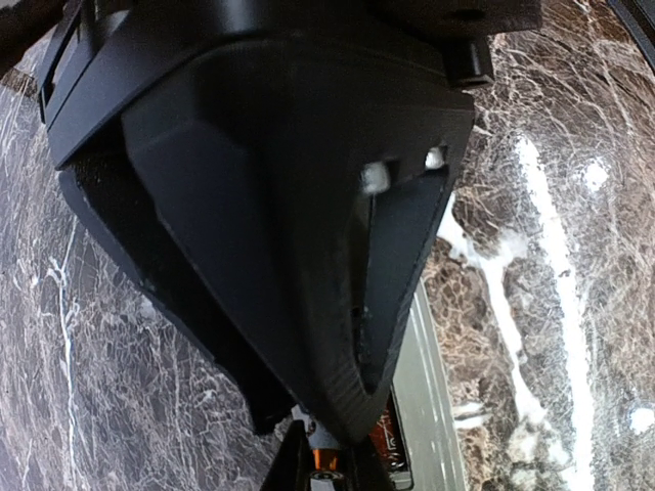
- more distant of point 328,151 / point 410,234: point 410,234
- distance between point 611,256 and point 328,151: 4.4 inches
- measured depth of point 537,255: 3.9 inches
